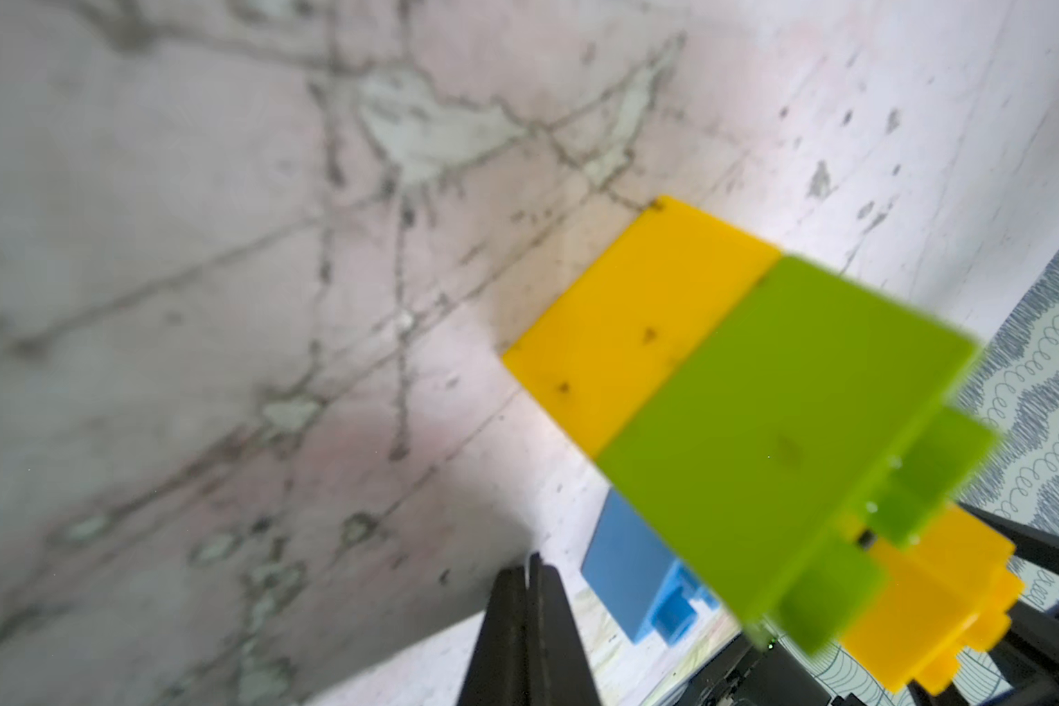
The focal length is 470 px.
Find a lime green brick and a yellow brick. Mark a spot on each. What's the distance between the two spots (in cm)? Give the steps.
Lime green brick: pixel (753, 462), depth ≈ 4.3 cm
Yellow brick: pixel (656, 292), depth ≈ 5.7 cm
Gap in the image plane ≈ 1.7 cm
Depth gap = 5.7 − 4.3 = 1.4 cm
Distance = √(gap in the image plane² + depth gap²) = √(1.7² + 1.4²) = 2.2 cm
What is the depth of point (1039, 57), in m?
0.134
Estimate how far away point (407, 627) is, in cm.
8.2
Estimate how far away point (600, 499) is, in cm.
10.3
